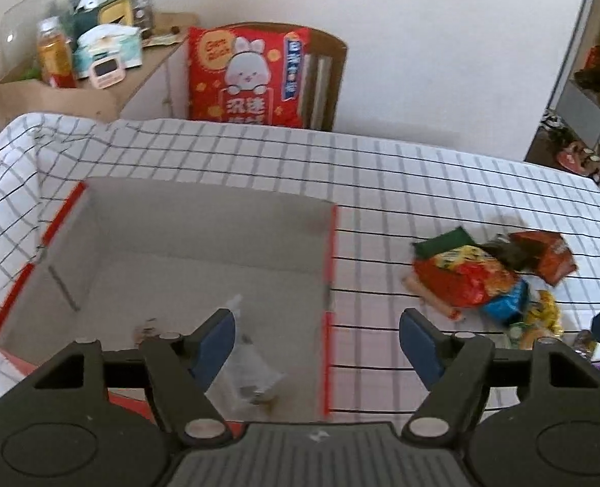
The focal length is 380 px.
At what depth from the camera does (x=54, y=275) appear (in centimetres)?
31.9

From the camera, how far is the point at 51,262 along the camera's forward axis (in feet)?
1.02

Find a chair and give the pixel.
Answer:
[321,84]

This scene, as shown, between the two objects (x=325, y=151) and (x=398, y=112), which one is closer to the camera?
(x=325, y=151)

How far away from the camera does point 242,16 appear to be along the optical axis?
101.5 centimetres

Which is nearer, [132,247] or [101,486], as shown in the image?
[101,486]

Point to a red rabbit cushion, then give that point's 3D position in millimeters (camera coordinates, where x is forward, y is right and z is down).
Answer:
(248,77), at (1001, -151, -468)

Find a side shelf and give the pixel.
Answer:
[82, 89]

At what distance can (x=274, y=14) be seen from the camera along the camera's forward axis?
101.0 centimetres

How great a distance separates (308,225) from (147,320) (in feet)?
0.64

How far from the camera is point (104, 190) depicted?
0.37 m

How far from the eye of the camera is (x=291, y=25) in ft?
3.32

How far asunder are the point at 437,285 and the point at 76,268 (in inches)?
15.44

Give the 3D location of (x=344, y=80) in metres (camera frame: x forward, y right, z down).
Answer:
(1.164, 0.142, -0.531)

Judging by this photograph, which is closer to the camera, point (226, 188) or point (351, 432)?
point (351, 432)

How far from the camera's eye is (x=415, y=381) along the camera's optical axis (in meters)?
0.35

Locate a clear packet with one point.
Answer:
(245, 370)

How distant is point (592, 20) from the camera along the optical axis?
187.5cm

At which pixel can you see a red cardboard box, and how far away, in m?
(329, 323), 0.274 m

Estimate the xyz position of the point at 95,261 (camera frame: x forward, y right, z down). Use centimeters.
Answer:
(39.9, -23.8, 2.3)

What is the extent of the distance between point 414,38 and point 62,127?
3.334 ft

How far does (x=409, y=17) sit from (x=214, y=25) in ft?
1.99
